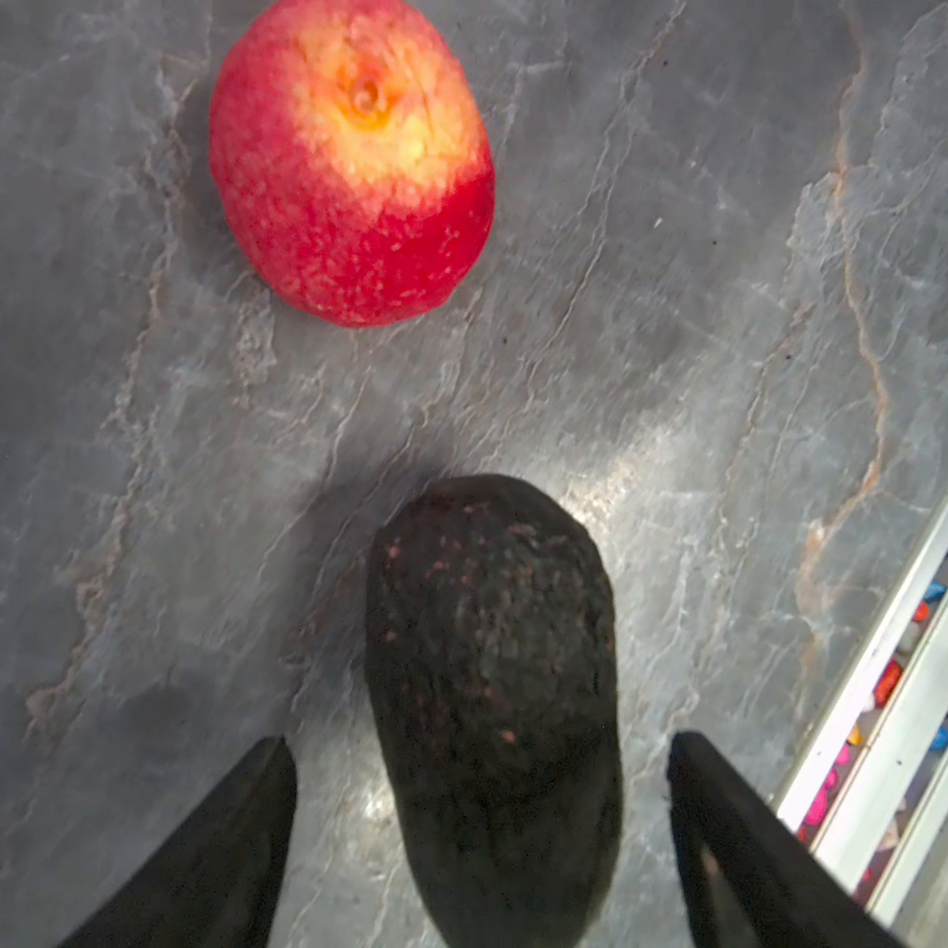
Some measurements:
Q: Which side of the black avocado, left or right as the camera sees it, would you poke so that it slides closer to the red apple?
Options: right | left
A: right
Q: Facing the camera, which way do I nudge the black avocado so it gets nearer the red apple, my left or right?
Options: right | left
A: right
